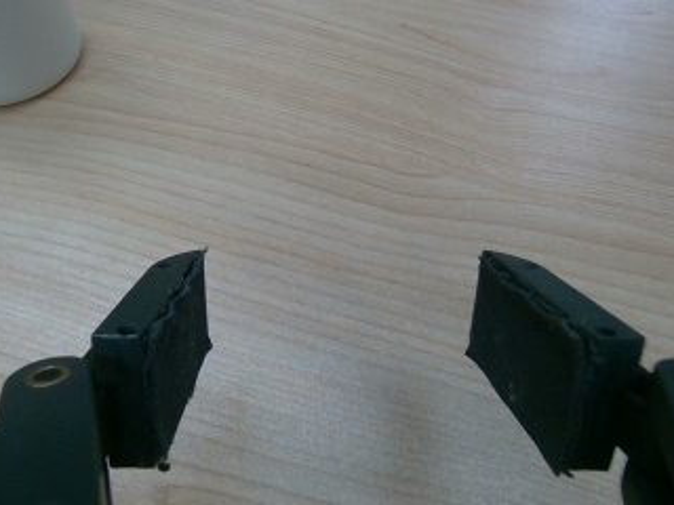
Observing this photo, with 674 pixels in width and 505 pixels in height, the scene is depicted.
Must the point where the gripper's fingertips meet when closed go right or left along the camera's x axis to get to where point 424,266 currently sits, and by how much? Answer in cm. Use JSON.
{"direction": "right", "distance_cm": 2.9}

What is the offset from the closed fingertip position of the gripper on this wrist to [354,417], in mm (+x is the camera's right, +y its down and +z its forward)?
(5, 39, 14)

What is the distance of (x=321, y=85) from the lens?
201 millimetres

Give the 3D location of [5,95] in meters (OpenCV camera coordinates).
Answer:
(-0.133, -0.063, 0.173)

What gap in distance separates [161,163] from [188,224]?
0.104 feet

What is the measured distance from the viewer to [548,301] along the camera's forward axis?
78mm

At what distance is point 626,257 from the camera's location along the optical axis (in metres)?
0.165

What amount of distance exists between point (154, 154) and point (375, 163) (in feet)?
0.280

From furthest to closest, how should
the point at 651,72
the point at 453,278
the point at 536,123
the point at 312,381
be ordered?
the point at 651,72, the point at 536,123, the point at 453,278, the point at 312,381

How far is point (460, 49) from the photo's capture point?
8.78 inches

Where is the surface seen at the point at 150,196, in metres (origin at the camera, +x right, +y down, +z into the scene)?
(-0.067, -0.020, 0.161)

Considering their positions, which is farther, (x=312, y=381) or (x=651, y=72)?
(x=651, y=72)

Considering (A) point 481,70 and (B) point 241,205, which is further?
(A) point 481,70

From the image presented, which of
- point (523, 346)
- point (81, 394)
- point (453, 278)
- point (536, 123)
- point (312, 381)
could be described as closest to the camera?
point (81, 394)

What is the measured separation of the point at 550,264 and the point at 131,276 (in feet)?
0.457

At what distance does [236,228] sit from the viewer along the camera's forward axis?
6.17 inches

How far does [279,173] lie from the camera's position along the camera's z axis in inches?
6.75

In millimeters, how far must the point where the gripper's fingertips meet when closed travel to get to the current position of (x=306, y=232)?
49

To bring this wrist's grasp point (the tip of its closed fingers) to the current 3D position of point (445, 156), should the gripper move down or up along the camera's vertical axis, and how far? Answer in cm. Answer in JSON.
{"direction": "up", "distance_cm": 4.4}

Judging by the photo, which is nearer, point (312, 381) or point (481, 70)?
point (312, 381)

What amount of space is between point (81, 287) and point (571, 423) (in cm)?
13.5

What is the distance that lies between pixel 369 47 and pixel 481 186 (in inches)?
3.63

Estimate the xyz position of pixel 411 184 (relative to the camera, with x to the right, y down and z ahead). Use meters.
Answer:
(0.028, -0.026, 0.174)

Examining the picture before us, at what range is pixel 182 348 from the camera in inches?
3.24

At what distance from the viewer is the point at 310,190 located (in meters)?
0.169

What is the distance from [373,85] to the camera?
20.4 cm

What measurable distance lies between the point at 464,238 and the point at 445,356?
45 mm
